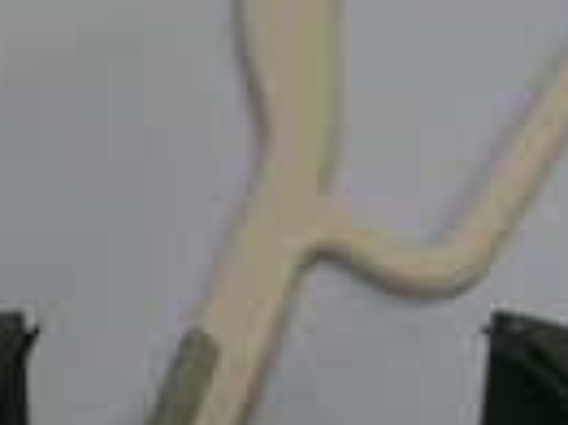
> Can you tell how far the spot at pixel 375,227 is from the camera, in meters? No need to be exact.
0.14m
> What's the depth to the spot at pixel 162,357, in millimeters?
129mm
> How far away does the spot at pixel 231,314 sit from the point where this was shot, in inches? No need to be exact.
5in
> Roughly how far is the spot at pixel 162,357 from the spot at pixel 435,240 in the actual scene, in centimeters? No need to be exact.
5cm
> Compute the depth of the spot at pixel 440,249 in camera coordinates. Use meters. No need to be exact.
0.14m
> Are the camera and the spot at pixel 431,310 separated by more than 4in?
yes
